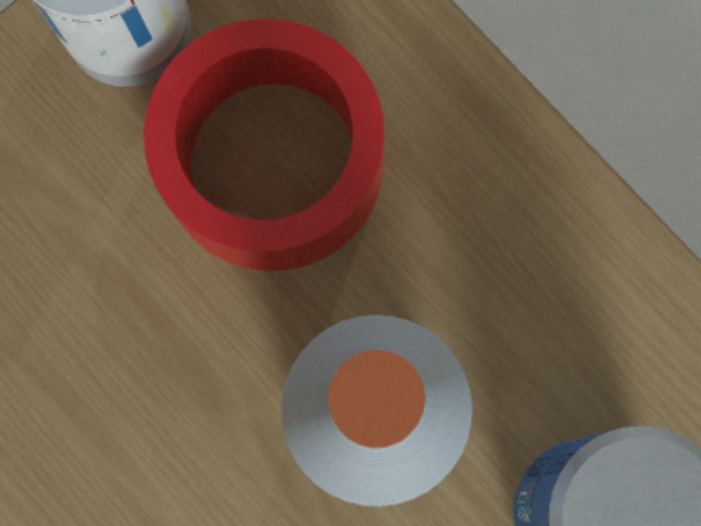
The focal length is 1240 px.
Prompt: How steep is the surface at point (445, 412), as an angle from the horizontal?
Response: 60 deg

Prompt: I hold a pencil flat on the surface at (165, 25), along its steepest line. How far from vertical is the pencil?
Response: 0 deg

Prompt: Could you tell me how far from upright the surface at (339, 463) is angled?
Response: 30 deg

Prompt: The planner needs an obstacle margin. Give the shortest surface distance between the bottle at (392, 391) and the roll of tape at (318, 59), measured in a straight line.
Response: 47 mm

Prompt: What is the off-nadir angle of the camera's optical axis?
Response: 11 deg

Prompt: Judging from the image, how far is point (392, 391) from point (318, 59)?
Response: 202 mm

